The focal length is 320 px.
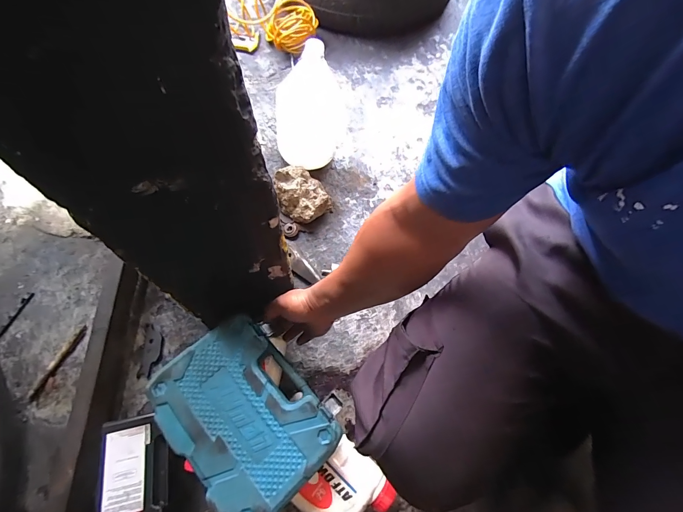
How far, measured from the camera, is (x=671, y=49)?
0.13 meters

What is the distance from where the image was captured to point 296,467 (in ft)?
1.52

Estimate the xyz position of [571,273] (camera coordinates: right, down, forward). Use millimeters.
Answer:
(240, 19, 335)

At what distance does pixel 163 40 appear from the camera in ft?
0.68

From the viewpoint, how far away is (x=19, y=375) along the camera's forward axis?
1.940 feet

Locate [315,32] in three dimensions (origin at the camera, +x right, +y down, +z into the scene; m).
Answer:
(-0.086, -0.740, 1.064)

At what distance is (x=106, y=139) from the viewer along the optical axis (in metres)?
0.24

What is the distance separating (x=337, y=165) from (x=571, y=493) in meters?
0.83

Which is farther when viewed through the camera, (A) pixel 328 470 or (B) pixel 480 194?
(A) pixel 328 470

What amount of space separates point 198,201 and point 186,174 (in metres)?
0.03

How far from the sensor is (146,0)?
184 mm

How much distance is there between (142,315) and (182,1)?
61.5 centimetres

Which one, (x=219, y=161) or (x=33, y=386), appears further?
(x=33, y=386)

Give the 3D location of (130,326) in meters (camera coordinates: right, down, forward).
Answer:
(-0.417, 0.140, 0.635)

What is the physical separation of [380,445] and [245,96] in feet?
1.16

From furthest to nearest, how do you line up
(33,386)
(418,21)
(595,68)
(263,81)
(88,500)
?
(418,21), (263,81), (33,386), (88,500), (595,68)

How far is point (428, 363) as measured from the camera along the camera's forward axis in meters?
0.33

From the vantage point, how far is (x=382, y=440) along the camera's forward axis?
0.32 meters

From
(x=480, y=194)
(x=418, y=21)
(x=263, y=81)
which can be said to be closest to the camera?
(x=480, y=194)

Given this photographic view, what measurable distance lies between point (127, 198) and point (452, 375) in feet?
1.14

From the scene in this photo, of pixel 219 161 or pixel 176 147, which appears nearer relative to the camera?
pixel 176 147

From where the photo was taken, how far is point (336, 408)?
0.56m

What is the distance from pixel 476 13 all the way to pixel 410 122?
0.82m
